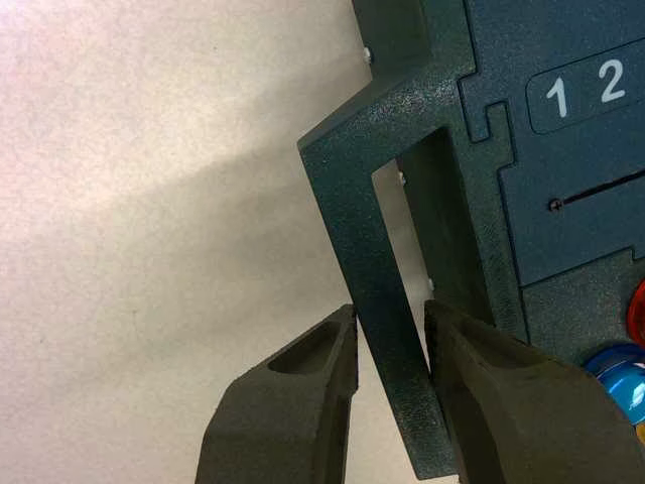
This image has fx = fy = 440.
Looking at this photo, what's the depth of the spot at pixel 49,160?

0.19 metres

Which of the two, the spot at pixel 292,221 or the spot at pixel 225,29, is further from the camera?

The spot at pixel 292,221

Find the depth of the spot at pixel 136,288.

0.21 metres

